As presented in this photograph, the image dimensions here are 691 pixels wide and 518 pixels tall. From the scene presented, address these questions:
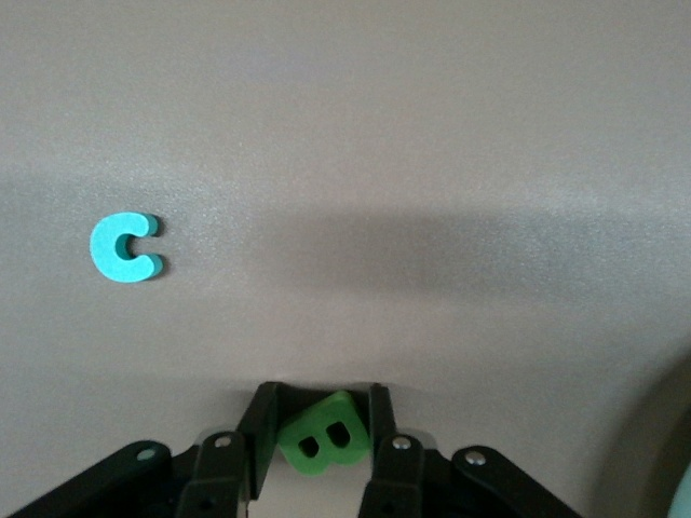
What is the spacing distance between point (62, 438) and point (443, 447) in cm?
14.5

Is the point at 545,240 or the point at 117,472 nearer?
the point at 117,472

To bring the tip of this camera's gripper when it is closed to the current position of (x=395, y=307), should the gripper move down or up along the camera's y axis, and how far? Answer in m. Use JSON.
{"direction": "up", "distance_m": 0.046}

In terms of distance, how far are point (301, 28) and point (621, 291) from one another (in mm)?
152

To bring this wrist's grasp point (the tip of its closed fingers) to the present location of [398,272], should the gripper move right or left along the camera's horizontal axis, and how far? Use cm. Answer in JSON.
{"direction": "right", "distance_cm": 2.9}

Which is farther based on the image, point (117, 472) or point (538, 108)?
point (538, 108)

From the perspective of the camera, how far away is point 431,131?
0.150 meters

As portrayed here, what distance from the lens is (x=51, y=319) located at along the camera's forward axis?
6.02 inches

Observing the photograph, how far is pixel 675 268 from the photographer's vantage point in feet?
0.515

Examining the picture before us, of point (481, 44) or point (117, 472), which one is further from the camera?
point (481, 44)

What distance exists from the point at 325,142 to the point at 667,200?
129 mm

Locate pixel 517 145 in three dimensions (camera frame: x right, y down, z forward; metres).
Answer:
(0.061, -0.043, 0.152)

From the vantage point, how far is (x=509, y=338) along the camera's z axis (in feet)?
0.517

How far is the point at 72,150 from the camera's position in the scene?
148mm

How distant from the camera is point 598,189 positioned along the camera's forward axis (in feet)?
0.504

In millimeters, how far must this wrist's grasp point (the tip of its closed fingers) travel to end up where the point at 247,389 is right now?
32

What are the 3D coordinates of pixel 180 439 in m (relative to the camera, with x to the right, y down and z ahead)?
(-0.064, 0.067, 0.158)

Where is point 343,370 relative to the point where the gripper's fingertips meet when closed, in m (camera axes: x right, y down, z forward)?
(0.008, -0.022, -0.007)

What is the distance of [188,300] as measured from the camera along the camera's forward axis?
153 millimetres

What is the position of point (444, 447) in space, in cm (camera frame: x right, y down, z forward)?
(3.7, 7.1, 16.1)

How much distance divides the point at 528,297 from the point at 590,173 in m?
0.051

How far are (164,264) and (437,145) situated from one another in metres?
0.108

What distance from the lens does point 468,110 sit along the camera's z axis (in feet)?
0.492

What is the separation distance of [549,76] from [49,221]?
18.8 cm

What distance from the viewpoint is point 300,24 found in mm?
146
